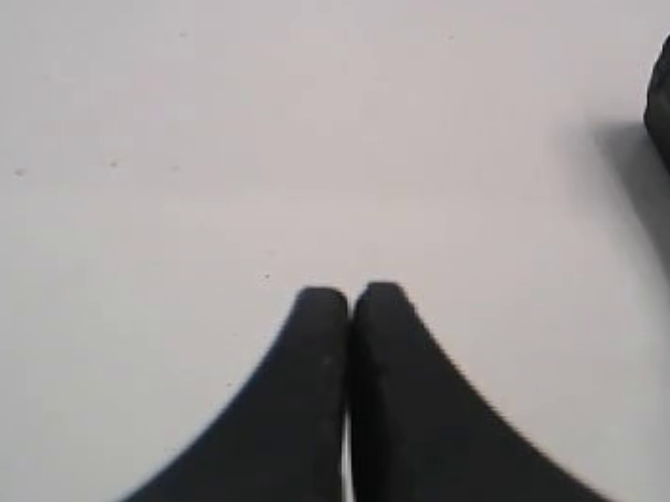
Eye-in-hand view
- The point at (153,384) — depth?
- 13.8 in.
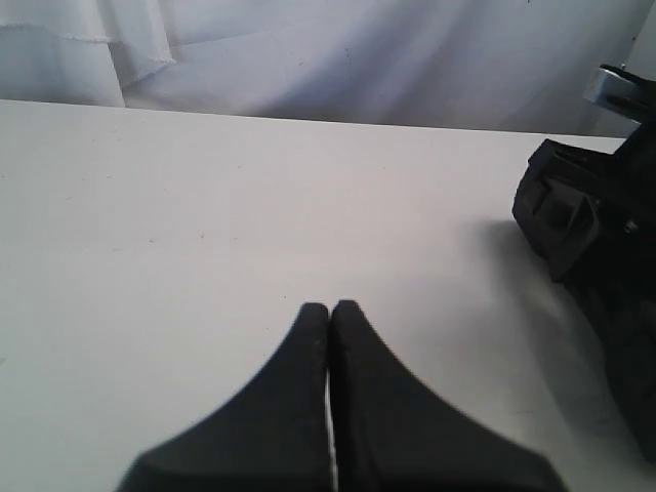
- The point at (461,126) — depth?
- 35.7 in.
